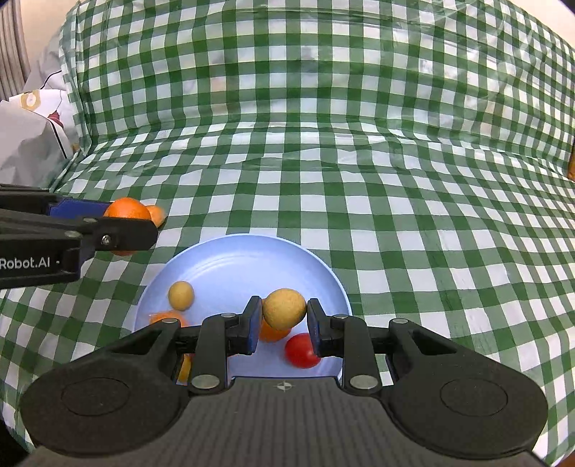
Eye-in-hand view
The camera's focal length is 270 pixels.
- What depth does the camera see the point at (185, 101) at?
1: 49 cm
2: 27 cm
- 1
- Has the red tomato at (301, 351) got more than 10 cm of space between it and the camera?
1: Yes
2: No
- 1
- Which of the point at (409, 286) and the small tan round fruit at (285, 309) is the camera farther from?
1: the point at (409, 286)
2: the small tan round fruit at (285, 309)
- 1
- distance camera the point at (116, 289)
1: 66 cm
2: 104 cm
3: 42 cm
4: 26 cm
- 4
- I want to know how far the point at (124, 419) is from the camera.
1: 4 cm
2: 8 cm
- 1
